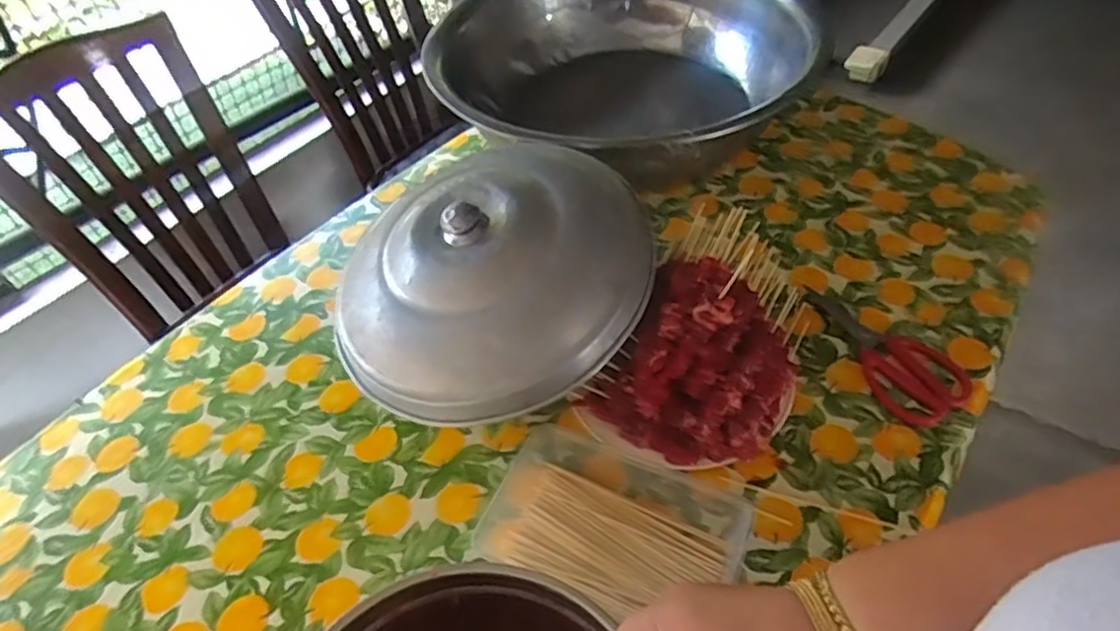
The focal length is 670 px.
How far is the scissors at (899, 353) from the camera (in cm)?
78.6
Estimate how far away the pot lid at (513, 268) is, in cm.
72.7
